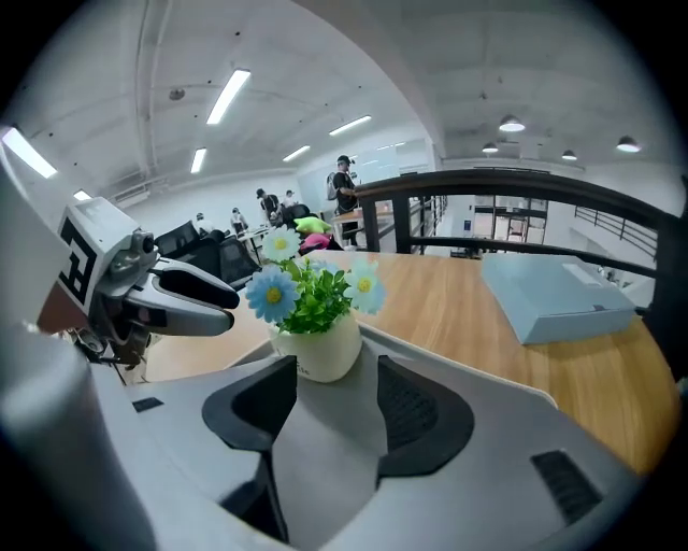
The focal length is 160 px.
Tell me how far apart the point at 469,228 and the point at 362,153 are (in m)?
5.136

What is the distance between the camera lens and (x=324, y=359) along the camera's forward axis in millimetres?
179

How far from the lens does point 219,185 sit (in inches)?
157.15

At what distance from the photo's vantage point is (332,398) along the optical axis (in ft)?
0.584

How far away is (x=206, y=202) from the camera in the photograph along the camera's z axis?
382.0 centimetres

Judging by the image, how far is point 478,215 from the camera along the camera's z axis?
5091 mm

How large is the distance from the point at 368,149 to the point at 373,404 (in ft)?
19.138

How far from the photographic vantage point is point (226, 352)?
28.4 centimetres

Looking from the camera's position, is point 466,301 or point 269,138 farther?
point 269,138

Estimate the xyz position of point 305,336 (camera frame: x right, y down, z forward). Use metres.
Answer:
(-0.037, 0.064, 0.170)

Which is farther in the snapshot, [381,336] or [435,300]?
[435,300]

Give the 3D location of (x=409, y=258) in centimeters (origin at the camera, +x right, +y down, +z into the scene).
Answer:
(22.5, -6.0, 50.8)

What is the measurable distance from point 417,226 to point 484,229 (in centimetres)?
634.0

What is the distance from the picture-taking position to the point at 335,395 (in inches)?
7.13

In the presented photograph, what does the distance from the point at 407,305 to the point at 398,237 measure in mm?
391

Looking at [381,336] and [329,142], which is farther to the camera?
[329,142]

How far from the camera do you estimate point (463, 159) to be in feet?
14.170

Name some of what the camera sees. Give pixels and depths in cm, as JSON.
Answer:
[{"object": "round cream flowerpot", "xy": [317, 350], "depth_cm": 17.5}]
